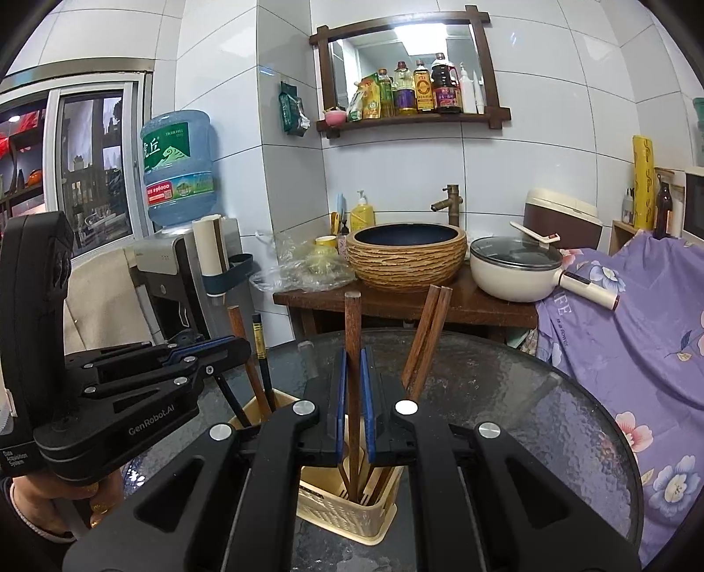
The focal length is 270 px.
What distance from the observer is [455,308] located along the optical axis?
25.74 inches

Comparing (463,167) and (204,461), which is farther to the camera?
(463,167)

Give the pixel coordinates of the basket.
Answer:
(348, 519)

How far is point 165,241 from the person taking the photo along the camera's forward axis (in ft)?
2.183

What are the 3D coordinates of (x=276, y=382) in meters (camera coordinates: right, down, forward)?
(-0.140, 0.181, 0.465)

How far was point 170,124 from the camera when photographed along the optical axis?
58.5 cm

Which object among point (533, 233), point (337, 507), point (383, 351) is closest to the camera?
point (337, 507)

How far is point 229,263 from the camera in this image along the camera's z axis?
2.629 feet

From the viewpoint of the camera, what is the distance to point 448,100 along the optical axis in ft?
2.370

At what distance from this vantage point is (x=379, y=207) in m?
1.089

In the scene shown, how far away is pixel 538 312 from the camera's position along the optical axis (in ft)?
1.908

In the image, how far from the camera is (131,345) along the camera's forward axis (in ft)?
0.454

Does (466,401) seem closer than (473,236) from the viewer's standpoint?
Yes

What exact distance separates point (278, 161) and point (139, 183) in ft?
1.968

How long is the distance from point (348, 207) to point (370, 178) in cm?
16.0

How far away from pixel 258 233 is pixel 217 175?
287 mm

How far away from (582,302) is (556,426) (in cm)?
38.8

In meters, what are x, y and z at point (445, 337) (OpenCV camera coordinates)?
(0.201, 0.114, 0.550)
